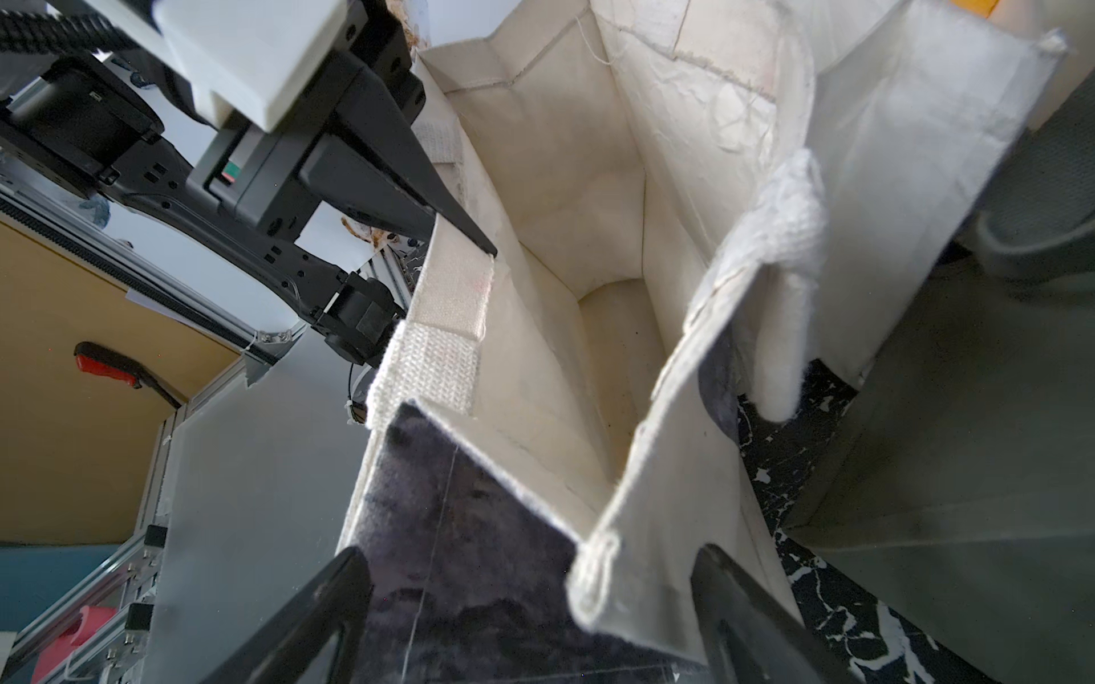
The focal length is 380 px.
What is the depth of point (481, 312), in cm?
15.4
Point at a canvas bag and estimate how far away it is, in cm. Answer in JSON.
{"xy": [610, 131], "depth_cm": 27.7}
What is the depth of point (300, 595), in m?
0.07
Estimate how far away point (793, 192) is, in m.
0.08
